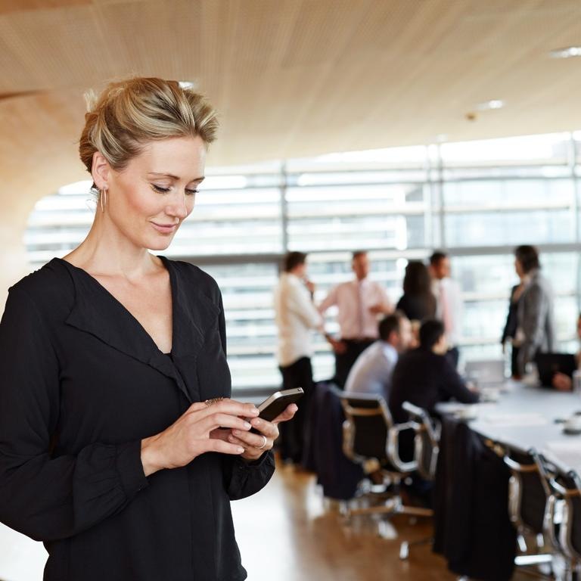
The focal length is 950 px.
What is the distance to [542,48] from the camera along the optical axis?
5281 mm

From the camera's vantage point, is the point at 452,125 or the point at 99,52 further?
the point at 452,125

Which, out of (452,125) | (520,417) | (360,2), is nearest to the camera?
(360,2)

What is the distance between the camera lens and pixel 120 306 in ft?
5.11

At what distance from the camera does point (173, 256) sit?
10680mm

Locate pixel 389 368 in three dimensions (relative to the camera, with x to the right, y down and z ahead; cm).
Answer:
(74, 58, 705)

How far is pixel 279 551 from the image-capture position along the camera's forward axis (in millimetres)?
5867

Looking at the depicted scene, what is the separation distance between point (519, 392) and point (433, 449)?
1.42 m

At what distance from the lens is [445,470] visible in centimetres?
509

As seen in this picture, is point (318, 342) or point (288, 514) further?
point (318, 342)

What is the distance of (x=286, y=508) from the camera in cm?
711

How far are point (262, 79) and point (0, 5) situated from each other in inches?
85.6

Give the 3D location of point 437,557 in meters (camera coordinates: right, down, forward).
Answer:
(0.86, 1.55, 5.53)

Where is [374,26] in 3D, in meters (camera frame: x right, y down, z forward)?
(0.38, -1.20, 4.31)

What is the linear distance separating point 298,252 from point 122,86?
7315mm

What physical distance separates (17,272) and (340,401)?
2599mm

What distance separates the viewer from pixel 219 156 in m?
8.84

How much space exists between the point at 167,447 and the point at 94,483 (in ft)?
0.42

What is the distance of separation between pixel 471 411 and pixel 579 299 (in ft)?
19.7

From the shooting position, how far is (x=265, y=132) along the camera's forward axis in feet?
25.0

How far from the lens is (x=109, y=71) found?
4488mm

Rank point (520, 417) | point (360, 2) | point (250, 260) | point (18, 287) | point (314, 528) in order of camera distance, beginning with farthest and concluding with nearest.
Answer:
point (250, 260)
point (314, 528)
point (520, 417)
point (360, 2)
point (18, 287)

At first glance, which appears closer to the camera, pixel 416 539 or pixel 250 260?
pixel 416 539
